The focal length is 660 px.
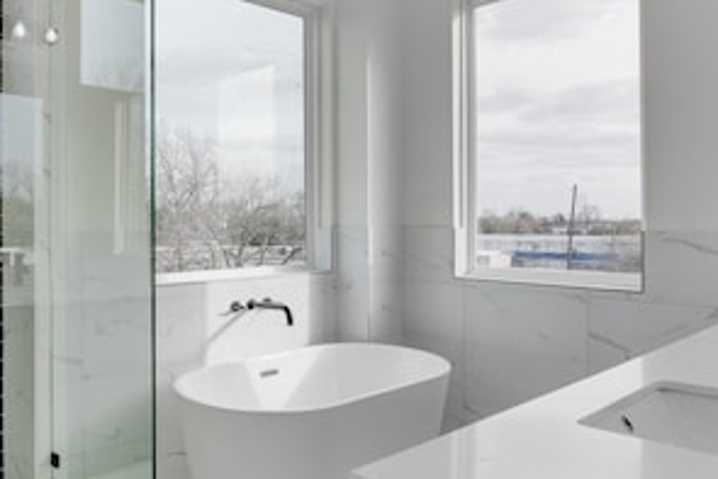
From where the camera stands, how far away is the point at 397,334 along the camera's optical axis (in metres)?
3.58

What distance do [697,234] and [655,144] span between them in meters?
0.38

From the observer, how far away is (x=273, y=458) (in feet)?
7.32

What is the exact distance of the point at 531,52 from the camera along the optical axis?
10.9 feet

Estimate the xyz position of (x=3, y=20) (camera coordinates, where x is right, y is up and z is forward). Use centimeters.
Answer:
(-120, 74, 204)

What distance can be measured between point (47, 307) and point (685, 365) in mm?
1834

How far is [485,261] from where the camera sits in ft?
11.4

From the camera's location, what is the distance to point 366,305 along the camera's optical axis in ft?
11.1

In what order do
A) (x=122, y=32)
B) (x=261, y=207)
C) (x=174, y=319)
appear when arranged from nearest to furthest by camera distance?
(x=122, y=32)
(x=174, y=319)
(x=261, y=207)

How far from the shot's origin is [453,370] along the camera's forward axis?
3.43 metres

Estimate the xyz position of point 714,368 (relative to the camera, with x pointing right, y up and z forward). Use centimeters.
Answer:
(73, -27, 161)

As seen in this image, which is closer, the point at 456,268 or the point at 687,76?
the point at 687,76

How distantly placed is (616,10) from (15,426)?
2975 mm

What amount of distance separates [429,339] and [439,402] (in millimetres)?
774

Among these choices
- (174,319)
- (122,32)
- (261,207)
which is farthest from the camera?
(261,207)

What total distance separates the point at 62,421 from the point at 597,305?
220 centimetres

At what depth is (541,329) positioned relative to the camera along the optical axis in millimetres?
3172

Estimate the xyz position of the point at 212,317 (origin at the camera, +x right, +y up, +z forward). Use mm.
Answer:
(-666, -346, 2902)

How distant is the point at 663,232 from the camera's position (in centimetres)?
290

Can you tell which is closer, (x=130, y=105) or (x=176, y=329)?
(x=130, y=105)

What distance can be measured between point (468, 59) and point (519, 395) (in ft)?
5.39

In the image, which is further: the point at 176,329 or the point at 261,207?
the point at 261,207

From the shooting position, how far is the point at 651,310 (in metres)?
2.93
